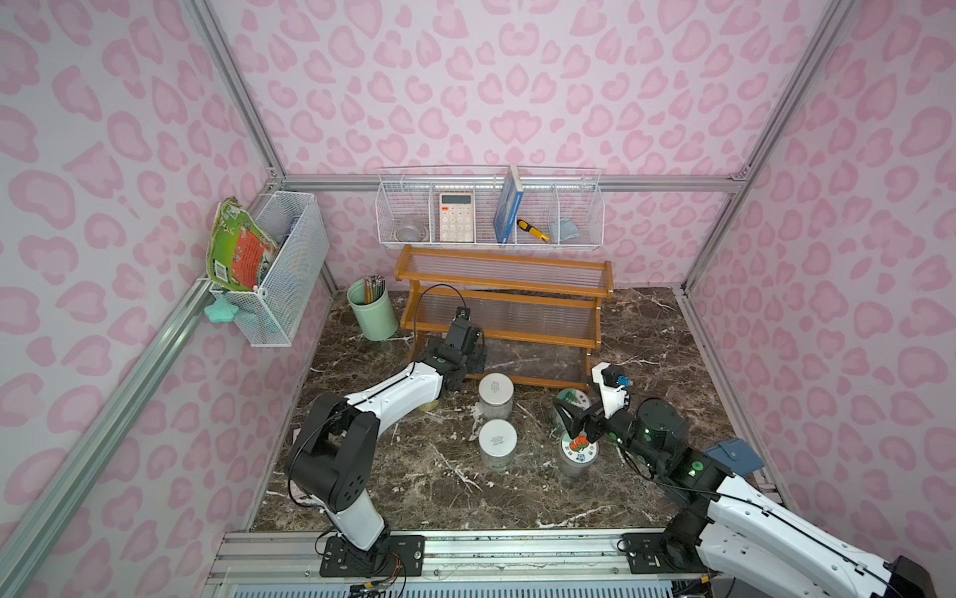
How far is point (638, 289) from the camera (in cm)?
122.5
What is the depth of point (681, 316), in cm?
115.7
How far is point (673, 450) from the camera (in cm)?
55.6
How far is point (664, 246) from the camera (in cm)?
116.0
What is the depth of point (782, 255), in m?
0.89
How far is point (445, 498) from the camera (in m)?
0.82
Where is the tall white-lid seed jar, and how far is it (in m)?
(496, 389), 0.881 m
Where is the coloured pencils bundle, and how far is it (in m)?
(374, 285), 1.009 m
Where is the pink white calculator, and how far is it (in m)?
(456, 211), 0.956 m
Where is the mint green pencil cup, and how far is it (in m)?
(378, 321), 1.048 m
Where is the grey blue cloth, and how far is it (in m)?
(568, 230), 1.025 m
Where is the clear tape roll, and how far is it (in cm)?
(408, 232), 98.0 cm
